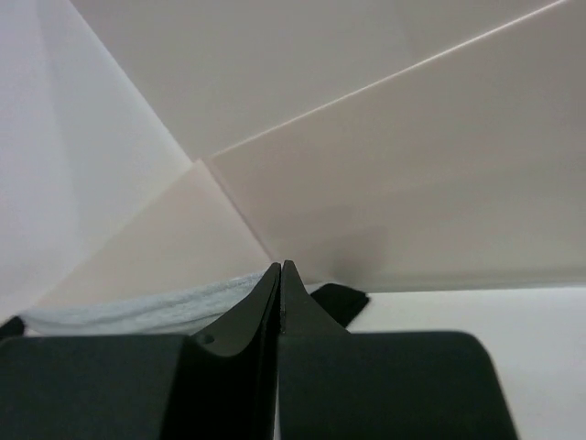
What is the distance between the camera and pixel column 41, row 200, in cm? 78.9
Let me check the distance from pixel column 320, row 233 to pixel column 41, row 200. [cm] 69.5
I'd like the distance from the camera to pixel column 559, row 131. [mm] 597
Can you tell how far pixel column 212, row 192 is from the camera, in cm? 110.5
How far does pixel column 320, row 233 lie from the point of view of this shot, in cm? 105.6
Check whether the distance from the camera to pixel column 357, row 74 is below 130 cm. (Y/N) Y
